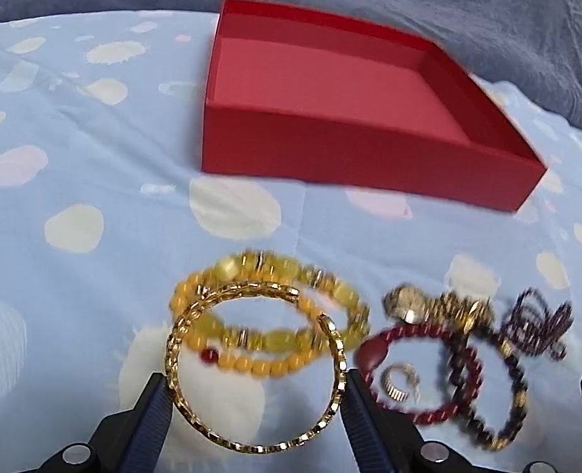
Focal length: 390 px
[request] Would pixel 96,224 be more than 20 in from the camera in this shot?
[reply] nope
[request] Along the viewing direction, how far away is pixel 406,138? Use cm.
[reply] 21.3 cm
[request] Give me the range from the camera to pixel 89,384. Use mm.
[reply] 130 mm
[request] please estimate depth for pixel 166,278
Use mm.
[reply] 171 mm
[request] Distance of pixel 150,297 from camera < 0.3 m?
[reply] yep
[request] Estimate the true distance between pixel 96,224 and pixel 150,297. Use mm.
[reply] 54 mm
